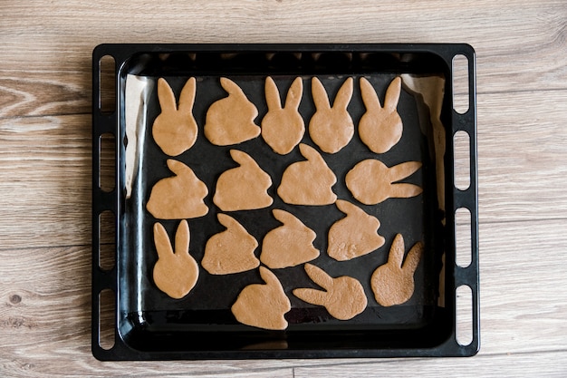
[request] Would you mind estimating how wide the black baking tray seen at (216, 294) is? Tell me briefly.
[reply] Maybe 457 mm.
[request] The black baking tray seen at (216, 294) — depth? Answer in a sentence.
[reply] The camera is 990 mm from the black baking tray seen at (216, 294).
[request] 76 mm wide hole, the rabbit shaped dough cutout seen at (175, 119) pass or not
[reply] yes
[request] the light brown dough seen at (175, 263), width
Tell me briefly.
[reply] Looks like 50 mm.
